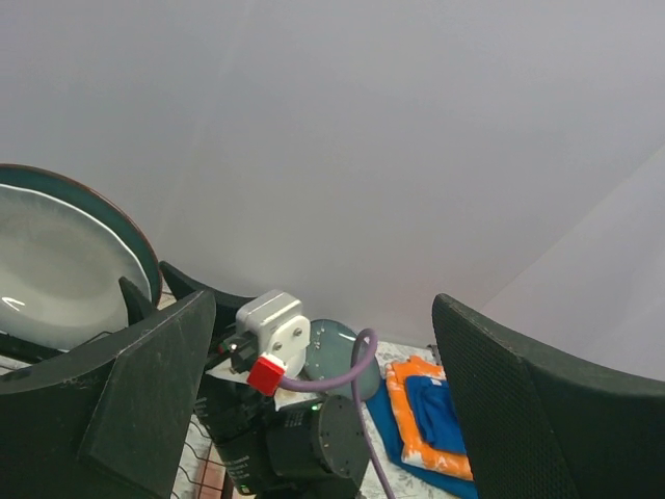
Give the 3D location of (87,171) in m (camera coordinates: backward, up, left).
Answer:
(-0.661, 0.134, 0.387)

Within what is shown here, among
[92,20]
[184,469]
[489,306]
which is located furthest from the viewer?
[489,306]

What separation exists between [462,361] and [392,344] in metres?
1.000

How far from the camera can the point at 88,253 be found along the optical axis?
0.386 meters

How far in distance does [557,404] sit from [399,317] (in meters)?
1.012

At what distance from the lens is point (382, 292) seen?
0.980 meters

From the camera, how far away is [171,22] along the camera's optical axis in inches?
21.35

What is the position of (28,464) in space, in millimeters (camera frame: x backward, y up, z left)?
(-61, -32, 45)

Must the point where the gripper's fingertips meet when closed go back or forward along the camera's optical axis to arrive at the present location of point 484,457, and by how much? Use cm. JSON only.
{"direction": "back", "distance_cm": 4.9}

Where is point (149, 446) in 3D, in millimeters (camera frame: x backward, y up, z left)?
(-97, -47, 42)

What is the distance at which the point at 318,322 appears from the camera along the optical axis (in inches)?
37.87

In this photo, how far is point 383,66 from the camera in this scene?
0.623 m

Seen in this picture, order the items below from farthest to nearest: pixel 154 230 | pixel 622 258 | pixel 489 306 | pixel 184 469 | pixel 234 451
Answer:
pixel 489 306 → pixel 622 258 → pixel 154 230 → pixel 184 469 → pixel 234 451

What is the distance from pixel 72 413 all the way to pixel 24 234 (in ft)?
1.322

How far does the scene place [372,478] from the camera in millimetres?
758

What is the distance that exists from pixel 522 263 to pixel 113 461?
105.4 cm

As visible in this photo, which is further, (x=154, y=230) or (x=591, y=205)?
(x=591, y=205)

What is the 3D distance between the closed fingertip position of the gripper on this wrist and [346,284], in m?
0.795

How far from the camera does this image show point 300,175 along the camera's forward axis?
73.0 cm

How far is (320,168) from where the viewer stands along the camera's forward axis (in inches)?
28.65

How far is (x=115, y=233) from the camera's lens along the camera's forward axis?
1.179 feet

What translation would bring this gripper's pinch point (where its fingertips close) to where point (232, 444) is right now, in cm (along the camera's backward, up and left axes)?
(-16.3, -12.9, 7.0)

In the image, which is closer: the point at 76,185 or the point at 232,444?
the point at 232,444

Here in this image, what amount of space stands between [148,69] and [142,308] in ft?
1.335

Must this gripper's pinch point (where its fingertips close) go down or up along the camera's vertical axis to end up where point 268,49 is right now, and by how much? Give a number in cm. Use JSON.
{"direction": "up", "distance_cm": 31.1}

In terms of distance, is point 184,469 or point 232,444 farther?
point 184,469

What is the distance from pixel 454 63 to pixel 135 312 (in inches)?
23.04
